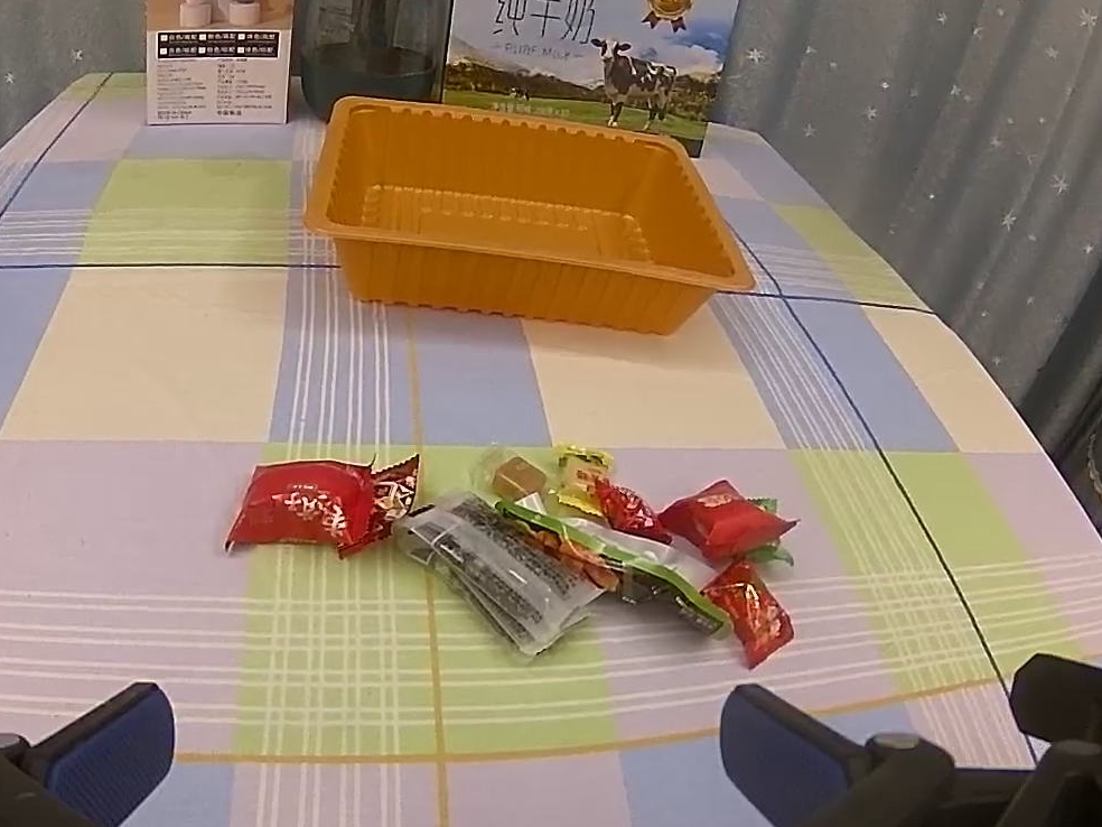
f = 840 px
Suppose you trimmed away the right half of the picture. Would most of the red packet located at <304, 505> remain? Return JSON.
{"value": "yes"}
Would the dark jar lead if the dark jar and the red packet located at <304, 505> got reeled in toward the camera together? Return JSON.
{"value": "no"}
If the camera were level and pointing due north, would the dark jar be toward the west or east? Return JSON.
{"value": "west"}
Suppose a robot must pull the small box located at <222, 21>, not push it, so it lines up with the image centre. Which side of the small box located at <222, 21> should the gripper hold, right or left? Return JSON.
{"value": "right"}
